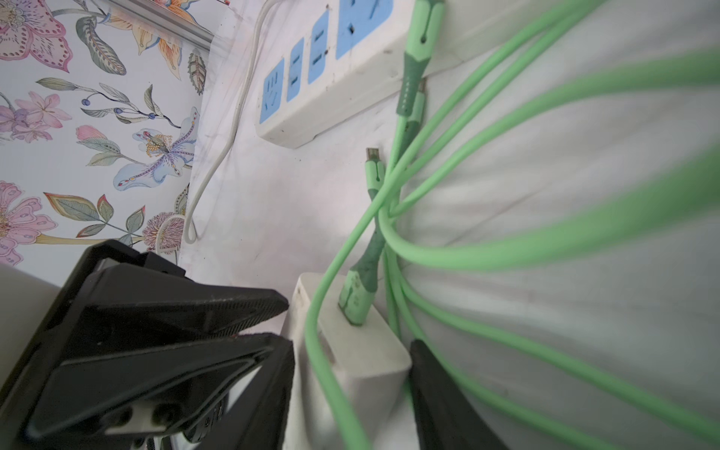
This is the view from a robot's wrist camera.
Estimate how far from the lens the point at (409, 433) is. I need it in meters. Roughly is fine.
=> The depth is 0.09 meters.
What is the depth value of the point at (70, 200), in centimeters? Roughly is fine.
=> Looks like 49 centimeters.
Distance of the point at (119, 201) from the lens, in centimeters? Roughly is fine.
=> I'd say 54 centimeters.
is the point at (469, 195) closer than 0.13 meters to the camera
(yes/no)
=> Yes.
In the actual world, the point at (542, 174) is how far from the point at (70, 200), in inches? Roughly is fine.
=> It's about 29 inches.
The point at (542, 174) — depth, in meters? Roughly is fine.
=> Approximately 0.07 meters.
